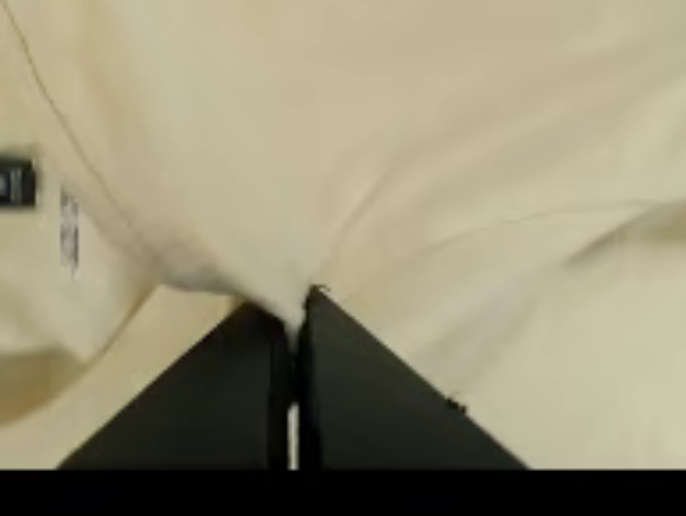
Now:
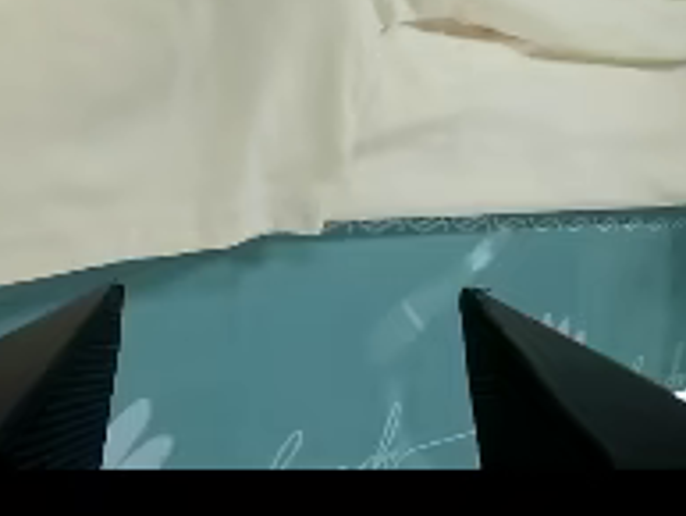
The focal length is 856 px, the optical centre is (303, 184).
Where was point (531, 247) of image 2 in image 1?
out of view
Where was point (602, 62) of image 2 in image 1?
out of view
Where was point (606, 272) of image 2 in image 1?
out of view
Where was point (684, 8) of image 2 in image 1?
out of view
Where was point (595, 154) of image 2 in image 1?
out of view
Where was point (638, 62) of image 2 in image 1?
out of view
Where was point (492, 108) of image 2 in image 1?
out of view
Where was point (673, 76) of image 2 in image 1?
out of view
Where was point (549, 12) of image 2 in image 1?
out of view
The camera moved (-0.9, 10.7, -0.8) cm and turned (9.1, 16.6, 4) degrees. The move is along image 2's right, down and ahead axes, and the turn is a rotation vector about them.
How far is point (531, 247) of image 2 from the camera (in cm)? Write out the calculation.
Match in image 1: out of view, so can't triangulate
Estimated depth ≈ 48.8 cm
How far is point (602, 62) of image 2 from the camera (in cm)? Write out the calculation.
Match in image 1: out of view, so can't triangulate
Estimated depth ≈ 52.3 cm
